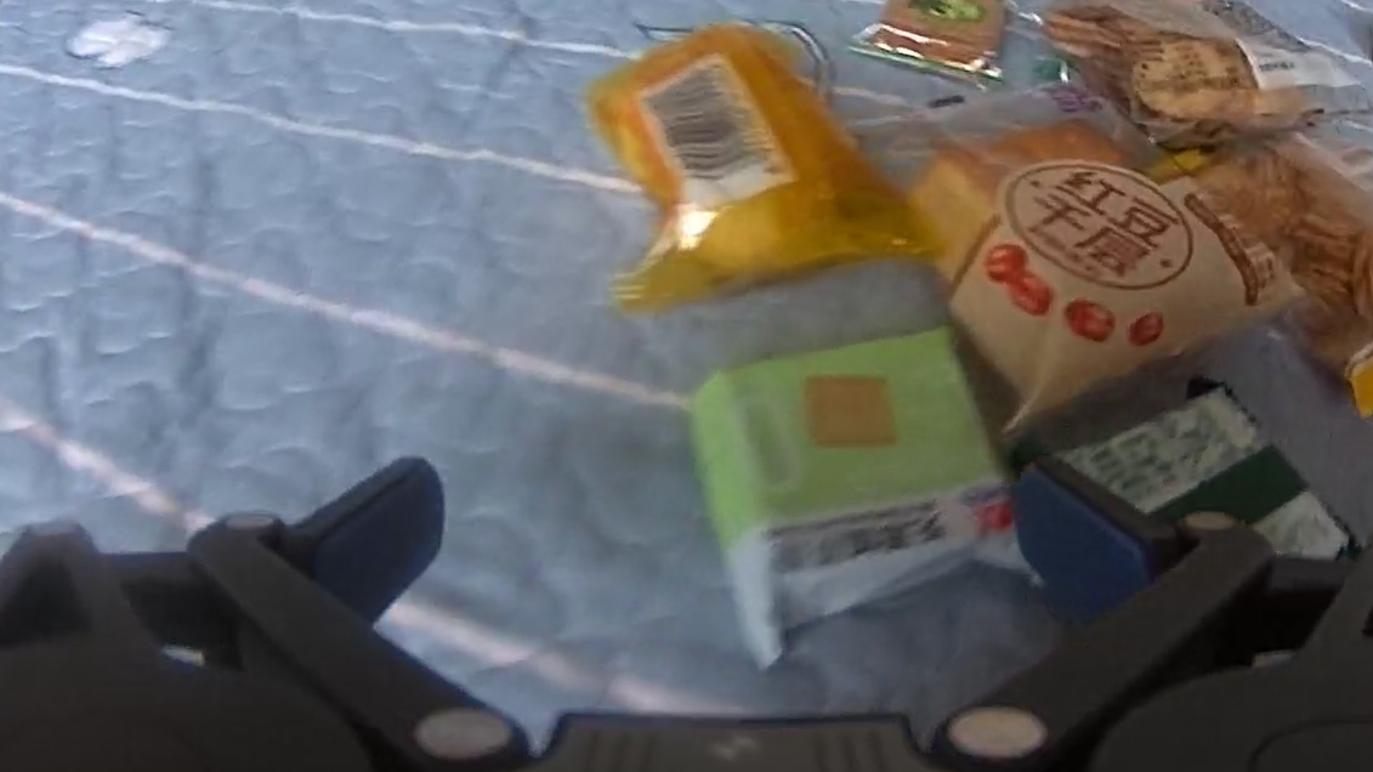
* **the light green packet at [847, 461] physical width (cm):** 5
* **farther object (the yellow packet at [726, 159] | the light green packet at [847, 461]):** yellow packet
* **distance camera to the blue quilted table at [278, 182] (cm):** 24
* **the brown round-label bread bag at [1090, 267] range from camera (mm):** 178
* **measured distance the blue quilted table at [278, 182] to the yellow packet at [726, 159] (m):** 0.14
